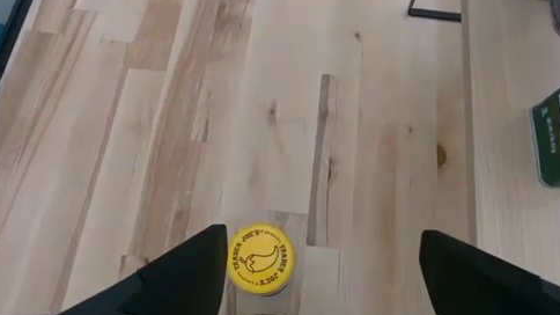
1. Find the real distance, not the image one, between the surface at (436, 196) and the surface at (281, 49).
Roughly 24.2 cm.
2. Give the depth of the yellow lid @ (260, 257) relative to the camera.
Roughly 25.7 cm.
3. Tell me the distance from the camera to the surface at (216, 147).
Roughly 40.6 cm.
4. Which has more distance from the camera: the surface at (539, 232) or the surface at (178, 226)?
The surface at (178, 226).
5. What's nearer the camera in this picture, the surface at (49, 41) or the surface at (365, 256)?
The surface at (365, 256).
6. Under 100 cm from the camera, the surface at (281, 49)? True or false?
True.
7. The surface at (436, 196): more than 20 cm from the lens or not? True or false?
True.
